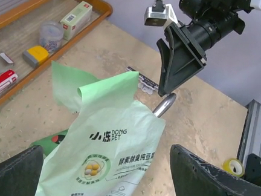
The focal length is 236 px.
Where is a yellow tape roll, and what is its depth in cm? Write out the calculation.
Pixel: (234, 167)
Opposite edges: (224, 161), (243, 171)
Apparent span = √((243 - 224)² + (171 - 161)²) = 21 px
True span ≈ 5.0 cm
Distance = focal length × true span / apparent span = 236 × 5.0 / 21 = 56.2 cm
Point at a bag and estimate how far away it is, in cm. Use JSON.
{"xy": [104, 163], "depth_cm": 29.7}
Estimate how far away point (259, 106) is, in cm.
72.3
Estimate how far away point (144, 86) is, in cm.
63.7
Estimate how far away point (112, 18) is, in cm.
77.5
